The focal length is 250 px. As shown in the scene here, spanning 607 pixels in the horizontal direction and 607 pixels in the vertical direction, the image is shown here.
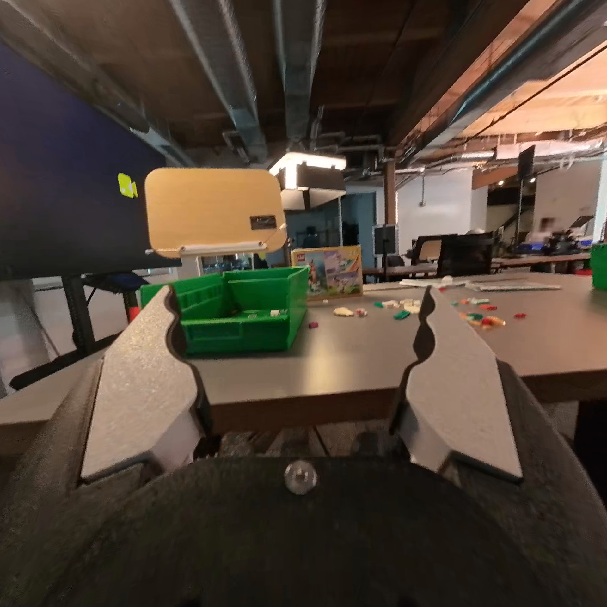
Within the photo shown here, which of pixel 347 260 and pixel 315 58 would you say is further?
pixel 315 58

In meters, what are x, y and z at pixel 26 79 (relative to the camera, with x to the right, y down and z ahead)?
(-1.213, -0.980, 1.116)

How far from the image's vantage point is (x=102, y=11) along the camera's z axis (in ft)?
7.215

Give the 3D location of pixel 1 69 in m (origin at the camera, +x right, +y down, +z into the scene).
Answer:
(-1.213, -0.941, 1.023)

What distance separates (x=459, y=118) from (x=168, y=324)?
4.797m

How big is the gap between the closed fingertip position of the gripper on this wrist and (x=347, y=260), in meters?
0.578

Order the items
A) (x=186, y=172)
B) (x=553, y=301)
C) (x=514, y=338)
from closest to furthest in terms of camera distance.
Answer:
1. (x=514, y=338)
2. (x=553, y=301)
3. (x=186, y=172)

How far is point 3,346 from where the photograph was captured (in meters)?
1.893

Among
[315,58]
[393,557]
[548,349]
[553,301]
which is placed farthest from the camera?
[315,58]

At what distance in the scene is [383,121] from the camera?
4736 millimetres

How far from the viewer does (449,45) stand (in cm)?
286.7

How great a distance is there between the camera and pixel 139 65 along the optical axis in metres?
2.797

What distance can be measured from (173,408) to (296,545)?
0.043 metres

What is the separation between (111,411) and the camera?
6.6 cm

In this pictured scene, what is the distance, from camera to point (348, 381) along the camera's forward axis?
10.01 inches

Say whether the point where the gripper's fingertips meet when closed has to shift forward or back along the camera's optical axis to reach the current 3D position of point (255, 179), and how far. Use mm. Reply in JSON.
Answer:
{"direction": "forward", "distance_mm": 553}

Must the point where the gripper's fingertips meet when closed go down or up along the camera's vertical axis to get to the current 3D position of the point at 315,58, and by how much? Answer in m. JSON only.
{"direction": "up", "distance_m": 2.466}

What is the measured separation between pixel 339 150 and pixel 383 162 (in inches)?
34.65

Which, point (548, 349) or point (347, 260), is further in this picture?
point (347, 260)

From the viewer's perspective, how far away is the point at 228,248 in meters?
0.645

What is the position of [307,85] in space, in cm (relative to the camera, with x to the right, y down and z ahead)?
(5.0, -253.3, 296.4)

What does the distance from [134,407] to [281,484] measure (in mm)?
45

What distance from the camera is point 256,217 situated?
69.2cm

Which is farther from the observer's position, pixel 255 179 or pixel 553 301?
pixel 255 179

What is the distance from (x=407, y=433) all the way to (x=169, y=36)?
3.861 meters

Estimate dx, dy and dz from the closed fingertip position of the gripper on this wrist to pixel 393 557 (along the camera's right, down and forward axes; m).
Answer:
(0.014, 0.056, -0.111)

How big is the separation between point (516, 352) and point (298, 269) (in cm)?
42.2
